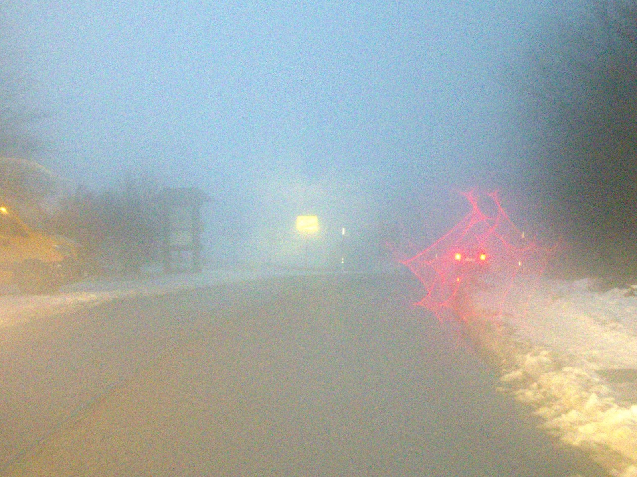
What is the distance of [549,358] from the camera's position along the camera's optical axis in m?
13.3

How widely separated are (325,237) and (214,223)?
62.4ft

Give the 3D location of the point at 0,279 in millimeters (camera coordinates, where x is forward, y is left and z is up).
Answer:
(29566, 6896, -876)

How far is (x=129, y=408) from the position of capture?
10.9 meters

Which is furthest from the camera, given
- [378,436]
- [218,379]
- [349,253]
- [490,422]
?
[349,253]

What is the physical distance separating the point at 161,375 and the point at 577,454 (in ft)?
17.3

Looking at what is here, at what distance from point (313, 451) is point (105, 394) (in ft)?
10.7

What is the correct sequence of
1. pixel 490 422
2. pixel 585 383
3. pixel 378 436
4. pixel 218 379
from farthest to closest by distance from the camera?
pixel 218 379 → pixel 585 383 → pixel 490 422 → pixel 378 436

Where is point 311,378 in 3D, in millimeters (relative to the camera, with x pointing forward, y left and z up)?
(13063, 62, -1331)

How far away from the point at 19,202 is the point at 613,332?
16107mm

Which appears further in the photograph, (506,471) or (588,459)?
(588,459)

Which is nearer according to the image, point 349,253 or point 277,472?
point 277,472

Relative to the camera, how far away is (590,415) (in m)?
10.2

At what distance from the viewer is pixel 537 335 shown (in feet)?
55.8

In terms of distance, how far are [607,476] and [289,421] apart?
113 inches

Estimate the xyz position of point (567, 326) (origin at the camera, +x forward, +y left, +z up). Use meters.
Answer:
(19.36, -3.51, -1.23)

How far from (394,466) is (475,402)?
3.14 metres

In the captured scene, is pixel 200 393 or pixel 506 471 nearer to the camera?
pixel 506 471

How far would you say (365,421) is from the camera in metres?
10.4

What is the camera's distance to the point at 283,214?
63.6 meters

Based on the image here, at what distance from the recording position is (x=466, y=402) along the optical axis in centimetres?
1160

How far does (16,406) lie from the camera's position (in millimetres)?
10889

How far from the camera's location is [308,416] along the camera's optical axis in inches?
417
